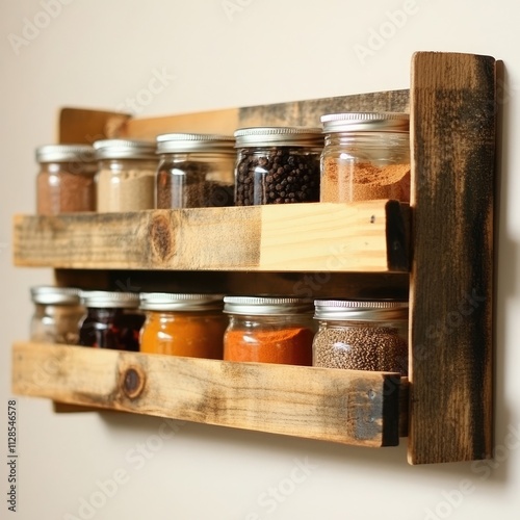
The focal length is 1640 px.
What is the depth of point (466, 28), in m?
1.232
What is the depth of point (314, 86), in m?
1.360
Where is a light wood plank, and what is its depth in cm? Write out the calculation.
Location: (452, 255)
Edges: (449, 461), (452, 55)
Size in pixels = √((452 − 449)² + (461 − 55)²) = 406 px
Actual size ≈ 29.5 cm
Distance from the camera = focal length × actual size ÷ size in pixels = 1640 × 29.5 ÷ 406 = 119.2 cm
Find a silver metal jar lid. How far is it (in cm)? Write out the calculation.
Location: (360, 309)
Edges: (314, 309), (407, 310)
Size in pixels = √((407 − 314)² + (310 − 309)²) = 93 px
Actual size ≈ 6.8 cm
Distance from the camera = focal length × actual size ÷ size in pixels = 1640 × 6.8 ÷ 93 = 119.9 cm
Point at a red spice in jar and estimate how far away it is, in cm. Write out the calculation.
Location: (270, 346)
Edges: (225, 346), (311, 346)
Size in pixels = 311 − 225 = 86 px
Actual size ≈ 6.7 cm
Distance from the camera = focal length × actual size ÷ size in pixels = 1640 × 6.7 ÷ 86 = 127.8 cm
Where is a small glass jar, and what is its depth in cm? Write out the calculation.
Location: (361, 335)
Edges: (317, 332), (407, 339)
Size in pixels = √((407 − 317)² + (339 − 332)²) = 90 px
Actual size ≈ 6.6 cm
Distance from the camera = focal length × actual size ÷ size in pixels = 1640 × 6.6 ÷ 90 = 120.3 cm
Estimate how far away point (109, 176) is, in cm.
143.0
